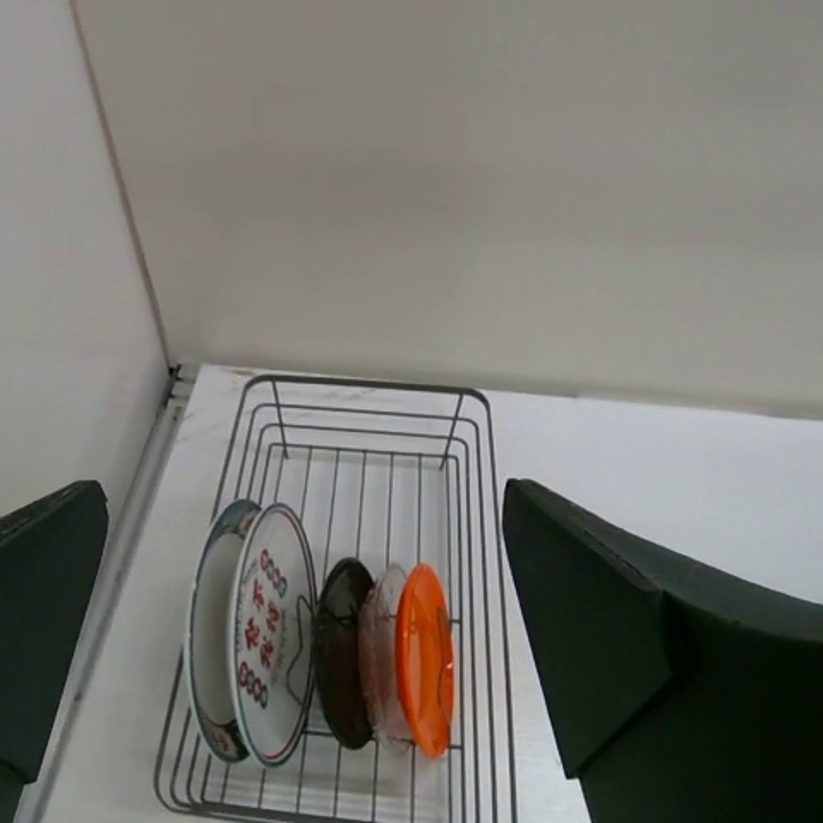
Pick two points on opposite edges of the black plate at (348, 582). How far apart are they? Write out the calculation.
Real size ≈ 13.8 cm
Edges: (342, 744), (344, 559)
Apparent size = √((344 − 342)² + (744 − 559)²) = 185 px
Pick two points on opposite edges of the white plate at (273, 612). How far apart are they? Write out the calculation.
Real size ≈ 19.2 cm
Edges: (267, 765), (277, 505)
Apparent size = √((277 − 267)² + (765 − 505)²) = 260 px
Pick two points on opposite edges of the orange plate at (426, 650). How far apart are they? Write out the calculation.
Real size ≈ 13.9 cm
Edges: (425, 564), (425, 751)
Apparent size = 751 − 564 = 187 px
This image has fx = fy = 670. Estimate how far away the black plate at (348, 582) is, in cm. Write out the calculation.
Distance from the camera = focal length × real size ÷ apparent size = 670 × 13.8 ÷ 185 = 50.0 cm
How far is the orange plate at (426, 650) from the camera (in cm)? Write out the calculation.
Distance from the camera = focal length × real size ÷ apparent size = 670 × 13.9 ÷ 187 = 49.8 cm
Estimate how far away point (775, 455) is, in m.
0.759
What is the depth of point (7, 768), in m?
0.102
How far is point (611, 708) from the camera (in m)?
0.091
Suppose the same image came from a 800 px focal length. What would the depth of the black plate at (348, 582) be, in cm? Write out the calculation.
Distance from the camera = focal length × real size ÷ apparent size = 800 × 13.8 ÷ 185 = 59.7 cm
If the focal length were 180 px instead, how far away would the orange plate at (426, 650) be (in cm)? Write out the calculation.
Distance from the camera = focal length × real size ÷ apparent size = 180 × 13.9 ÷ 187 = 13.4 cm
